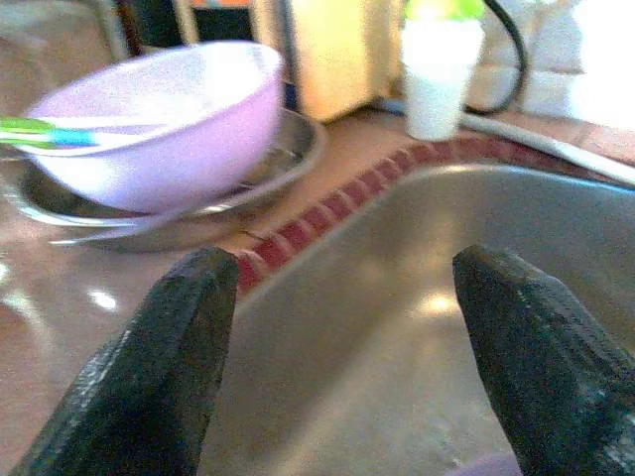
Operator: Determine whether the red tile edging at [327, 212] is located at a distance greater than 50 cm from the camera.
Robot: no
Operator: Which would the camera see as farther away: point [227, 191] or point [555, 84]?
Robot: point [555, 84]
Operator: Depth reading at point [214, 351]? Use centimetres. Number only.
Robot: 7.9
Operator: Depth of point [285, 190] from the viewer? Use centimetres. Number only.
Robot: 22.3
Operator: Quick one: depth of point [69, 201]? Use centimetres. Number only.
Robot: 23.2
